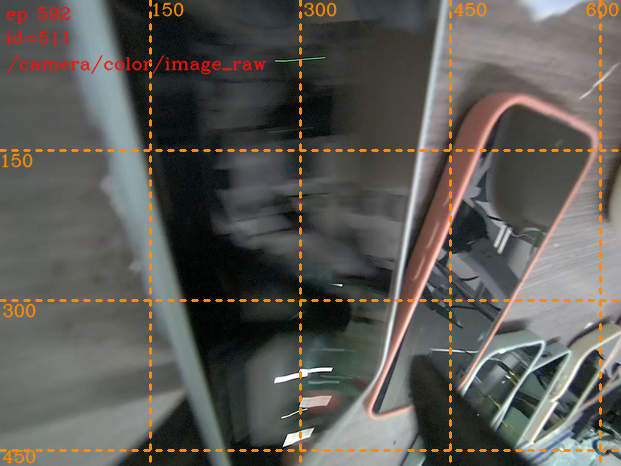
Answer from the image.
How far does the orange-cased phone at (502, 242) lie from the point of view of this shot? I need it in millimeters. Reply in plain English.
The orange-cased phone at (502, 242) sits 123 mm from the camera.
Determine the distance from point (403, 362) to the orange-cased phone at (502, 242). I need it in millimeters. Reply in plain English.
Measured in 3D, the distance from point (403, 362) to the orange-cased phone at (502, 242) is 73 mm.
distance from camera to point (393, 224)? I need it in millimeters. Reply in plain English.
In camera coordinates, point (393, 224) has a depth of 91 mm.
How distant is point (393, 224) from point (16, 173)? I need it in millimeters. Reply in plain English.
A straight line from point (16, 173) to point (393, 224) would be 96 mm long.
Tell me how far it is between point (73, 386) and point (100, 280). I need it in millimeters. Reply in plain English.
In the real scene, point (73, 386) and point (100, 280) are separated by 34 mm, point to point.
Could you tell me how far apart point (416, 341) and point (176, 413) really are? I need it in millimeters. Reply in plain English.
Between point (416, 341) and point (176, 413), the distance is 108 mm.
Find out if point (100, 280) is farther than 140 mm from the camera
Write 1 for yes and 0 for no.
0
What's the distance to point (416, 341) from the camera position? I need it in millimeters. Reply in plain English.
The z-distance from the camera to point (416, 341) is 131 mm.
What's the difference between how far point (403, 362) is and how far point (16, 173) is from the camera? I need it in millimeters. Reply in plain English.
Subtracting the depth of point (16, 173) from that of point (403, 362) gives 81 mm.
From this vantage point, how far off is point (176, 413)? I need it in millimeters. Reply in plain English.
The z-distance from the camera to point (176, 413) is 66 mm.
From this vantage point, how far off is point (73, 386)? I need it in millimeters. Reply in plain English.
The estimated depth of point (73, 386) from the camera is 77 mm.
